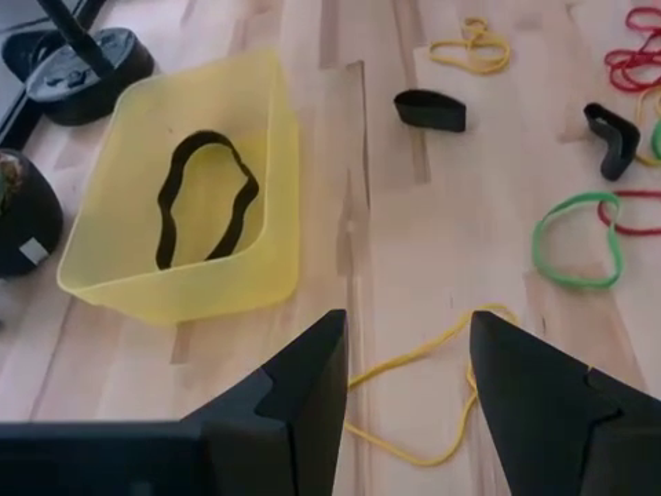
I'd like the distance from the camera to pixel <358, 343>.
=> Maybe 0.255 m.
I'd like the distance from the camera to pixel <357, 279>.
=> Maybe 0.278 m.
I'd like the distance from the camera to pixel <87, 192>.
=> Maybe 0.294 m.
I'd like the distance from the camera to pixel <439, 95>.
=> Maybe 0.317 m.
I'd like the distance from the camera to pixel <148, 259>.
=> Maybe 0.319 m.
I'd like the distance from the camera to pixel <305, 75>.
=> Maybe 0.411 m.
